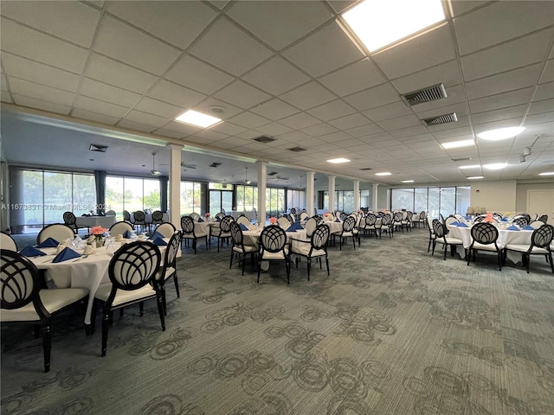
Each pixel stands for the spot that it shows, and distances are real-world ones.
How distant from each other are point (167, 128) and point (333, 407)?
5057 millimetres

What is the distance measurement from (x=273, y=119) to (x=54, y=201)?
12.3 meters

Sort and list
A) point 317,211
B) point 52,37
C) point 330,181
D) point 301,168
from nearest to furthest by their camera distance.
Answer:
point 52,37, point 301,168, point 330,181, point 317,211

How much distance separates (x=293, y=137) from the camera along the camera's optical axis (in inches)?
203

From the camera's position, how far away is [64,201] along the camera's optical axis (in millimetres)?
10695

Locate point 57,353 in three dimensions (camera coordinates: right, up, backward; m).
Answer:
(-2.01, -1.33, -2.05)

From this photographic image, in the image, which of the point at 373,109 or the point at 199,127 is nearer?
the point at 373,109

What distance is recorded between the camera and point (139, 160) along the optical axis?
8867mm

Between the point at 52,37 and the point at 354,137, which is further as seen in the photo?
the point at 354,137

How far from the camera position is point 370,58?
91.5 inches

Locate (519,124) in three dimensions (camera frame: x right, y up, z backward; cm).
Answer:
(442, 152, -408)

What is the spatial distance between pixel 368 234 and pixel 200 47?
9488 millimetres

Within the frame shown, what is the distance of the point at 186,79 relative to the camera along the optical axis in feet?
9.07

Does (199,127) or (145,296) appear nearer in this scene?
(145,296)

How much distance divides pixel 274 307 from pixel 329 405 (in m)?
1.47

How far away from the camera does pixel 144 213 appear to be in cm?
1080

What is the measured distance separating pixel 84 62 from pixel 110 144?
16.1ft

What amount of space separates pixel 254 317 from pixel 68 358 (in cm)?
172

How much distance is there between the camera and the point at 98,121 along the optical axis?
4199 millimetres

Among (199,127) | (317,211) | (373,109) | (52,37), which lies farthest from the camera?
(317,211)

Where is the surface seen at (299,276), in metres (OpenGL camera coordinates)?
(0.43, -1.30, -4.22)

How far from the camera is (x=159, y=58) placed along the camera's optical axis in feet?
7.67

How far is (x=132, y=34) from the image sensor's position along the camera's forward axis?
2008 millimetres
